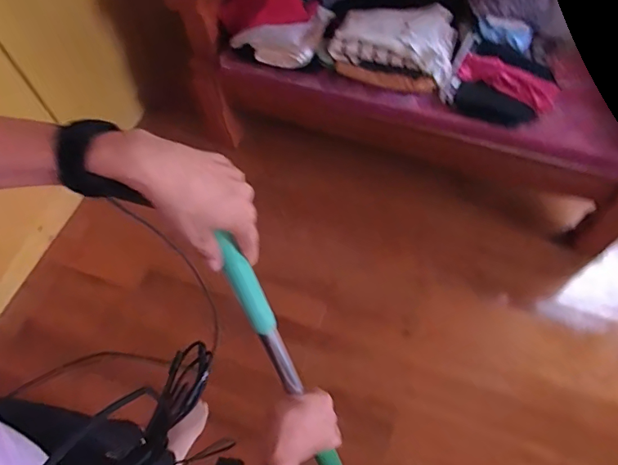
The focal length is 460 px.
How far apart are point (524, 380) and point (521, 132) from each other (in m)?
0.714

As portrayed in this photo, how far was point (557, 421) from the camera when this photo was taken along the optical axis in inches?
50.32

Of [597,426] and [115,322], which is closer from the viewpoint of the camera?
[597,426]

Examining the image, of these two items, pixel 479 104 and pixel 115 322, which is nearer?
pixel 479 104

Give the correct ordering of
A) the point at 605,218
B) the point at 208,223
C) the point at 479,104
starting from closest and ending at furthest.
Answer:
the point at 208,223
the point at 479,104
the point at 605,218

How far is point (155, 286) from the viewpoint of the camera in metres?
1.489

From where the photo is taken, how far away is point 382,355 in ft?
4.495

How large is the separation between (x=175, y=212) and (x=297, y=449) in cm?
31.7

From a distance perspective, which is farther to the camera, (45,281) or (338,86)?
(45,281)

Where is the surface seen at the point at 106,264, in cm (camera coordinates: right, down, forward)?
(-66.7, 10.4, 152.2)

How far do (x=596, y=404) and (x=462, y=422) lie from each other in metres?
0.438

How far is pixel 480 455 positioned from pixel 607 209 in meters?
0.847

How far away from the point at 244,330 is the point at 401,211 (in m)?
0.635

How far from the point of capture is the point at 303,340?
54.48 inches

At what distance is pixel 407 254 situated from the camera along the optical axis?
1.507 meters

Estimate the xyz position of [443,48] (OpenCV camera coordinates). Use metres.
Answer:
(0.370, -0.505, 1.271)

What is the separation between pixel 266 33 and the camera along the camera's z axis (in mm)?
1289

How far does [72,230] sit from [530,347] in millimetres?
1533

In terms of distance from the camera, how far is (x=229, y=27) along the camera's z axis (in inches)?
52.69

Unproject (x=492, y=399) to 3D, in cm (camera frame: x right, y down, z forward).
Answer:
(51.3, 46.8, 129.1)

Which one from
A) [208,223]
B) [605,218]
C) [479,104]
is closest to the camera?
[208,223]

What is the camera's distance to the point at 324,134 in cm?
154.9

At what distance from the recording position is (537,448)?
3.976ft
